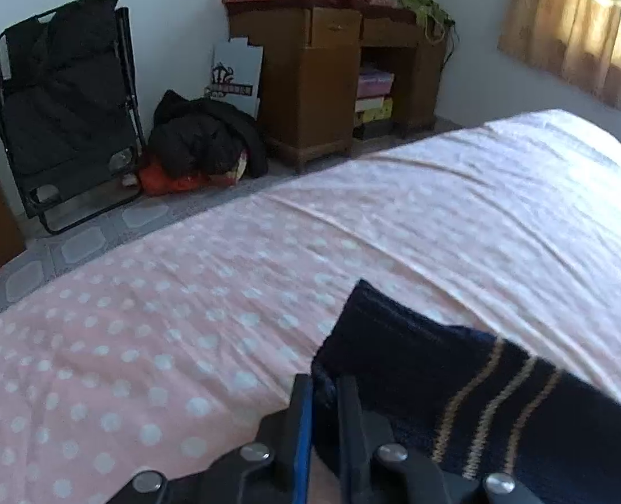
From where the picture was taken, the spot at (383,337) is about 133 mm away.
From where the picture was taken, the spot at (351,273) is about 203 mm away.
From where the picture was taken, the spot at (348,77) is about 1384 mm away.
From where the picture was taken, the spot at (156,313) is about 175 mm away.
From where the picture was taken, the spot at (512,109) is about 1604 mm away.
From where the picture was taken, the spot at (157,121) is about 1448 mm away.
